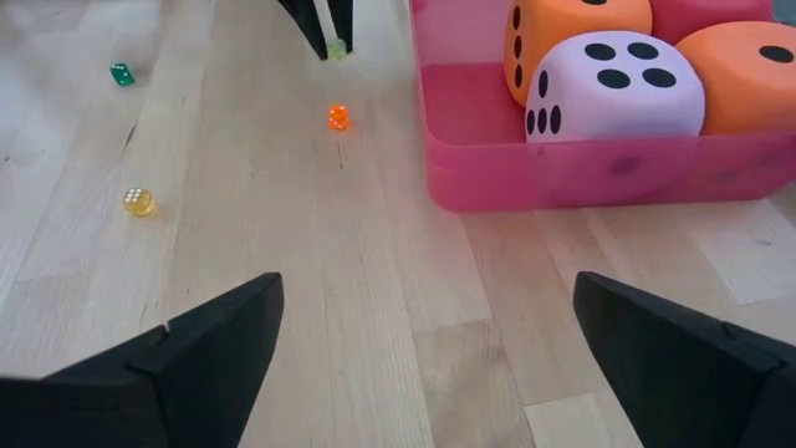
**Judging by the photo, is the orange die @ (739, 51) more to the left or more to the right than the pink tray @ (493, 173)?**
Right.

**Which way across the photo must the red die @ (669, 30) be dragged so that it reaches the pink tray @ (493, 173)? Answer right or left.**
Left.

**As seen in this image, should the gripper go up or down to move away from the orange die @ (739, 51)?**
Down.

**In screen terms, is the orange die @ (739, 51) up or down from the pink tray @ (493, 173)?**
Up.

**which way does the red die @ (669, 30) move in the image to get to the pink tray @ (493, 173), up or down?**
Down.

